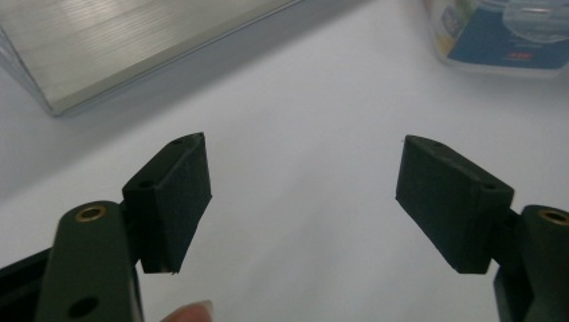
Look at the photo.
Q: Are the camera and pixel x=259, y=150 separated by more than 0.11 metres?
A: Yes.
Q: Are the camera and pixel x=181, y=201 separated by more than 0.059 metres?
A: Yes.
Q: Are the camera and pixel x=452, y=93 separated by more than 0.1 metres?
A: Yes.
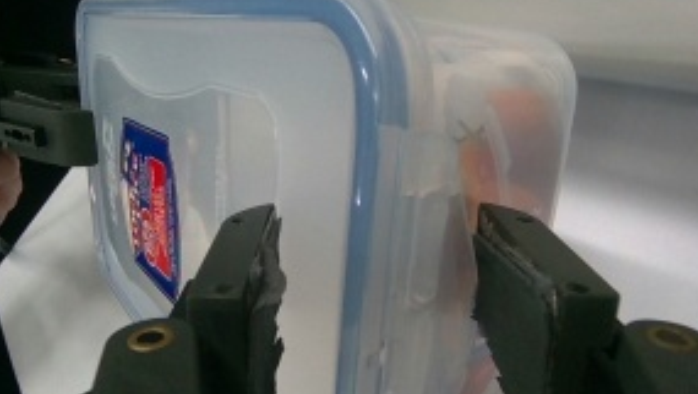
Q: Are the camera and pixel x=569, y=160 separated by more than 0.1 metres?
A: Yes.
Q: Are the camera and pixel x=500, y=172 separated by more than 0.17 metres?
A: No.
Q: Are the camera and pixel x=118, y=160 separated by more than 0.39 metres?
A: No.
